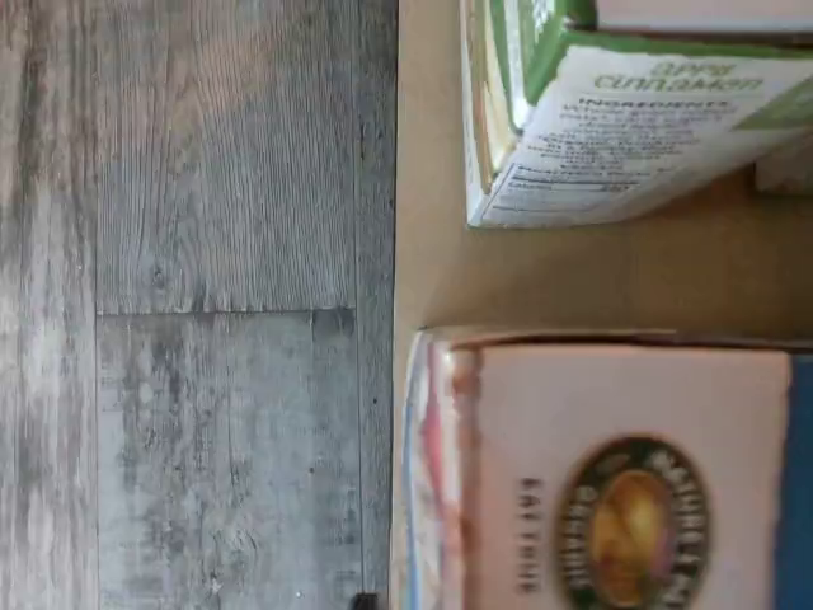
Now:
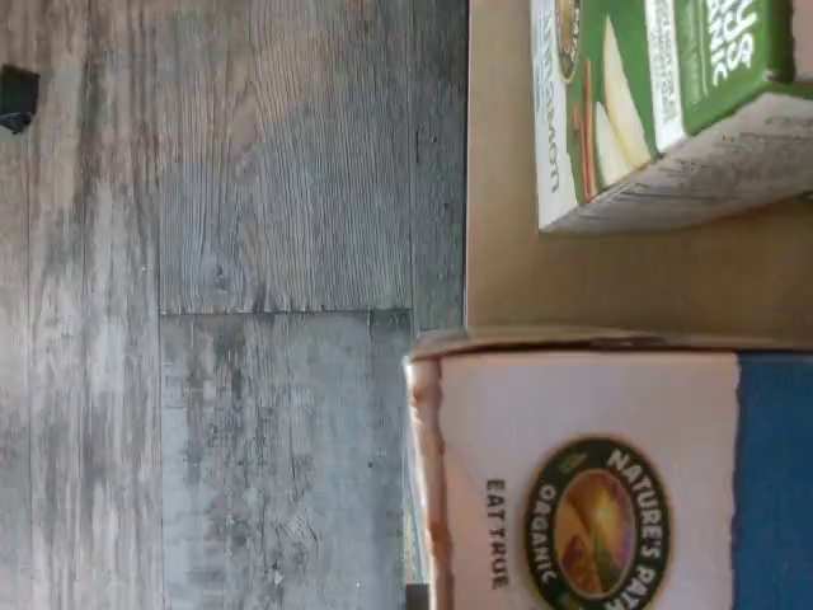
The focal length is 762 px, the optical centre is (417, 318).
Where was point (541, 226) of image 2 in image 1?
[469, 220]
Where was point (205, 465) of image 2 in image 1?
[142, 470]
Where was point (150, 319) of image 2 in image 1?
[87, 320]
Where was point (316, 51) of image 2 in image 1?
[259, 45]
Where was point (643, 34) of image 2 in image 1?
[502, 1]
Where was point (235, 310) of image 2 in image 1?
[174, 310]
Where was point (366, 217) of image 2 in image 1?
[309, 215]
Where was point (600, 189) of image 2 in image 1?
[492, 175]
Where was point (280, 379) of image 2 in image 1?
[219, 381]
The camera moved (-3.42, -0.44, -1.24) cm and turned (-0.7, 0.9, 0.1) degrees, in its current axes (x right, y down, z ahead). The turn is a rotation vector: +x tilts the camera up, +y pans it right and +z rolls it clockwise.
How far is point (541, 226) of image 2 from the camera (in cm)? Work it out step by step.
Match in image 1: (469, 220)
Lens distortion: small
With the camera's turn undone = (469, 220) rotated by (0.7, -0.9, -0.1) degrees = (457, 211)
Shift in x = 457 - 541 = -84 px
Pixels from centre = 457 - 417 = 40 px
Depth = (focal length × move right - pixels from centre × move ahead) / shift = (762 × (-3.42) - 40 × (-1.24)) / (-84) = (-2606.04 - (-49.6)) / (-84) = -2556.44 / (-84) = 30.4 cm
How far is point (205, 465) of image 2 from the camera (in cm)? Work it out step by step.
Match in image 1: (142, 470)
Lens distortion: small
With the camera's turn undone = (142, 470) rotated by (0.7, -0.9, -0.1) degrees = (129, 462)
Shift in x = 129 - 205 = -76 px
Pixels from centre = 129 - 417 = -288 px
Depth = (focal length × move right - pixels from centre × move ahead) / shift = (762 × (-3.42) - (-288) × (-1.24)) / (-76) = (-2606.04 - 357.12) / (-76) = -2963.16 / (-76) = 39.0 cm
